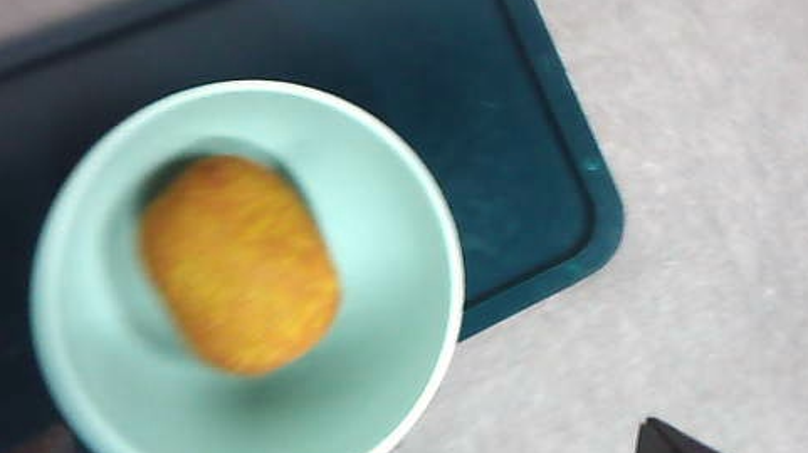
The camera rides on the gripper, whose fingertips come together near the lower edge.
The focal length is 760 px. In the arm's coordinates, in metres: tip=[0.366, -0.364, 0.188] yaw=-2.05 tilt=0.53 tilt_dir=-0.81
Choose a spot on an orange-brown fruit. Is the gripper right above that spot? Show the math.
Orange-brown fruit: pixel (241, 287)
Where the gripper would land: (288, 405)
Error right in the image ≈ -0.017 m
Error up in the image ≈ 0.036 m
Image right, in the arm's axes = (cos(yaw), sin(yaw)) = (cos(-2.05), sin(-2.05)) = (-0.461, -0.887)
Image up, in the arm's axes = (-sin(yaw), cos(yaw)) = (0.887, -0.461)
Move = error right · image right + error up · image up = -0.017 · (-0.461, -0.887) + 0.036 · (0.887, -0.461) = (0.040, -0.002) m
Goal = tip + move = (0.366, -0.364) + (0.040, -0.002) = (0.406, -0.366) m
Length of the move = √(0.040² + (-0.002)²) = 0.040 m
Lined up (within 0.02 m)? 0.040 ≥ 0.02, so no
